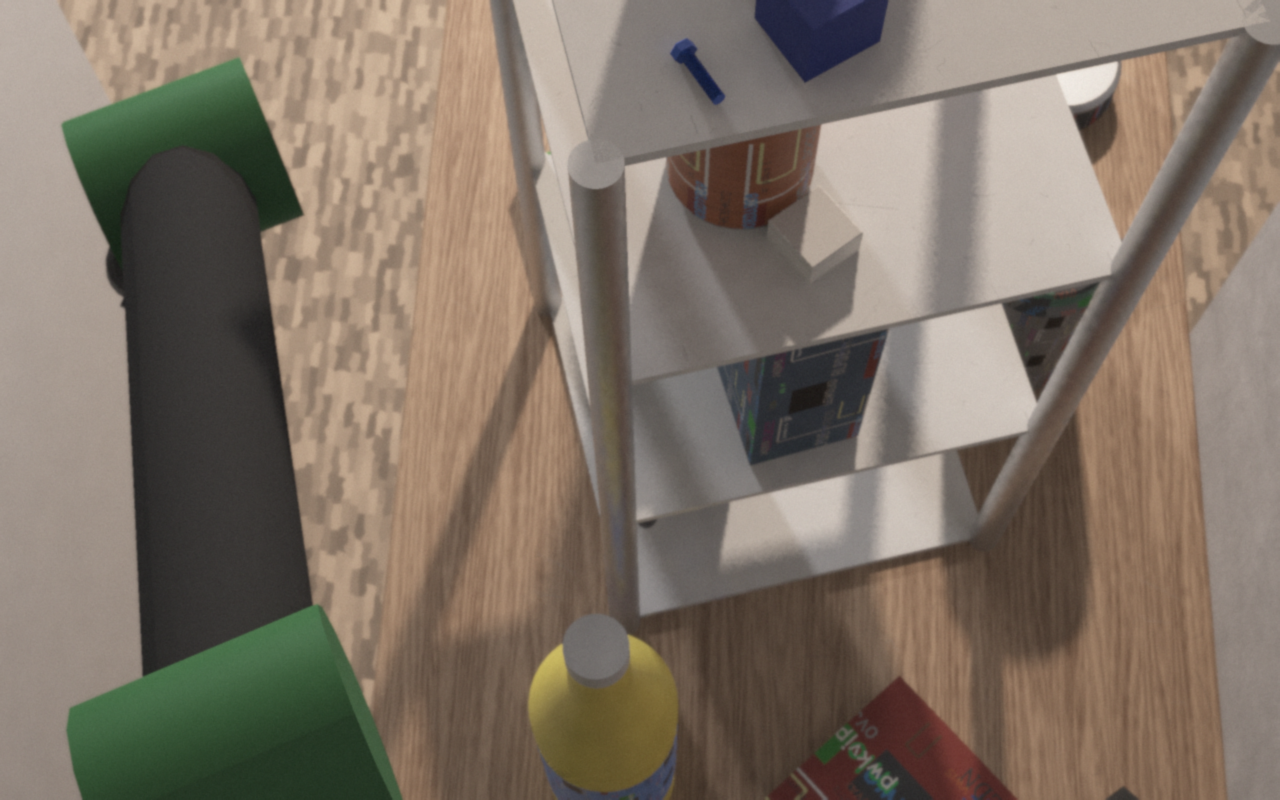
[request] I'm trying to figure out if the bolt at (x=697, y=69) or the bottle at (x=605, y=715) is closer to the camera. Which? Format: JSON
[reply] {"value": "bolt"}
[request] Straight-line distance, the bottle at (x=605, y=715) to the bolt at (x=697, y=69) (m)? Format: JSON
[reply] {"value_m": 0.364}
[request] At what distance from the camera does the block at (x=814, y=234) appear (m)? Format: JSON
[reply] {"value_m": 0.749}
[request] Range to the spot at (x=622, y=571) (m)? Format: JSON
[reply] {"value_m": 0.958}
